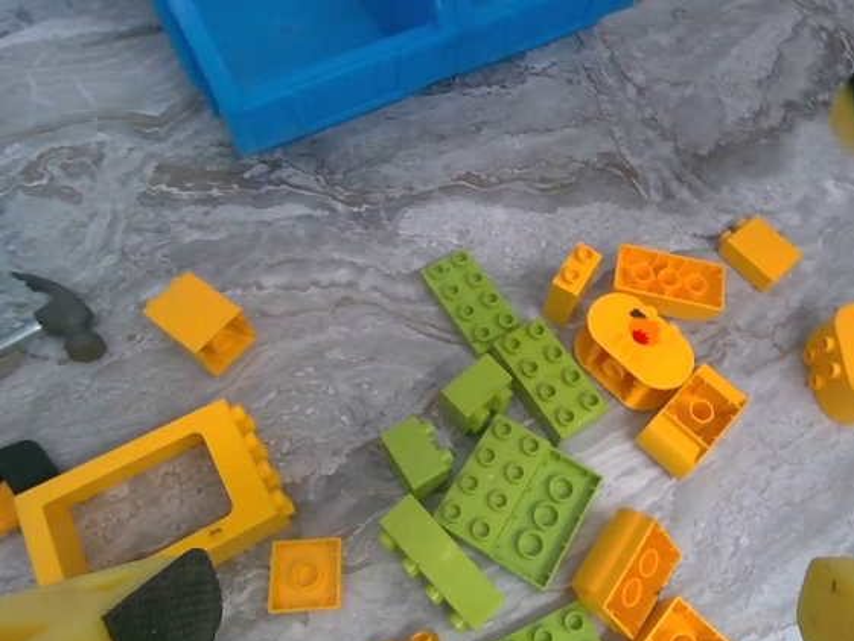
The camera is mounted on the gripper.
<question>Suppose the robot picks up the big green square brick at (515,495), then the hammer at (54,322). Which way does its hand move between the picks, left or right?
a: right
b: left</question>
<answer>b</answer>
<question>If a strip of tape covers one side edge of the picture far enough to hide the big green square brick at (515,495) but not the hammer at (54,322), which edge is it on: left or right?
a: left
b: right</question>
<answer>b</answer>
